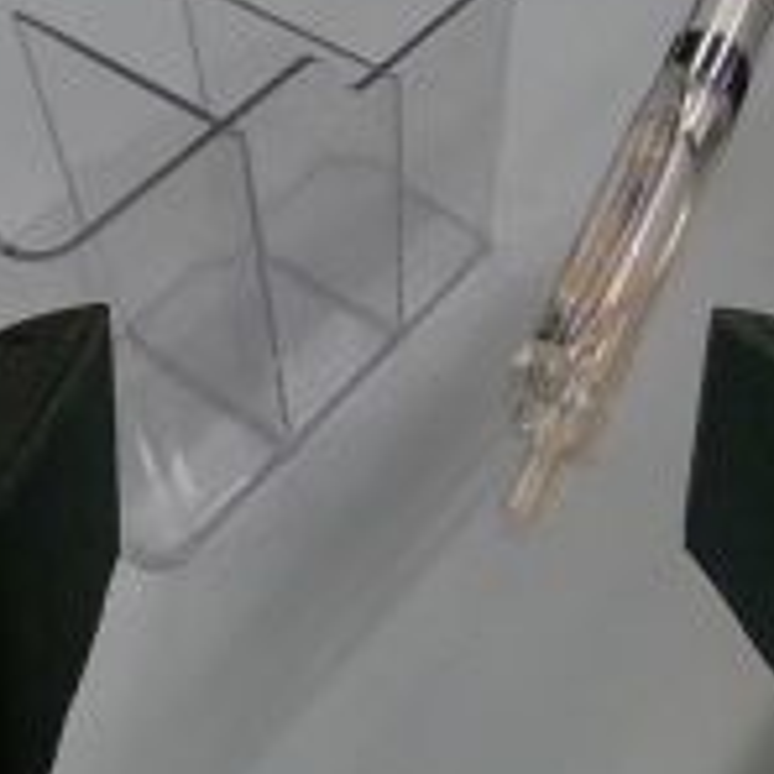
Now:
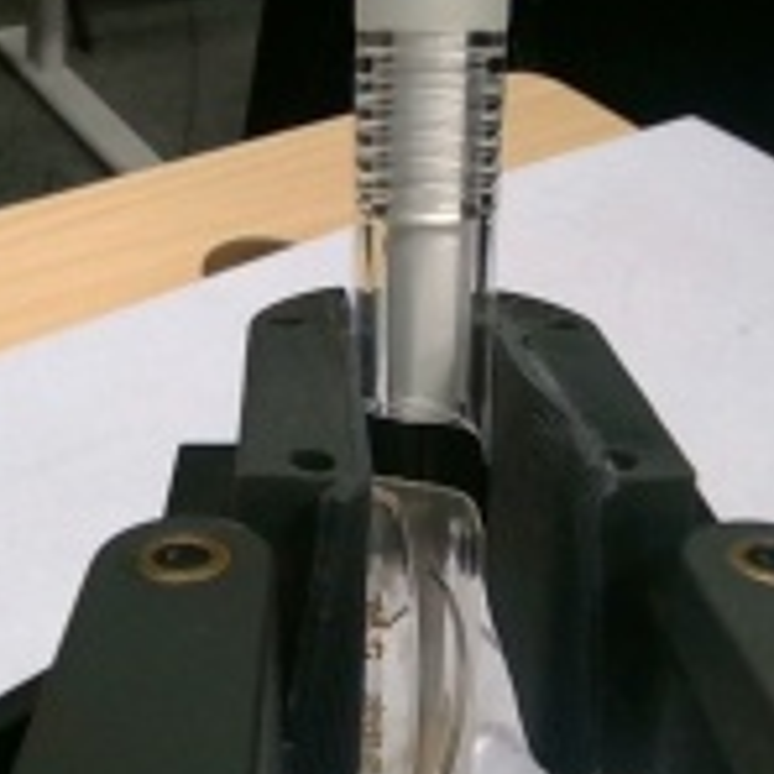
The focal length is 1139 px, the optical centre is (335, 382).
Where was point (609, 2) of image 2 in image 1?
out of view
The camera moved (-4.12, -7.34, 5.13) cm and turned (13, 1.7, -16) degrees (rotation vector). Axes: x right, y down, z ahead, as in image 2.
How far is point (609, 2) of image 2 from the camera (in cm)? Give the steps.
In image 1: out of view, so can't triangulate
Estimated depth ≈ 98.1 cm
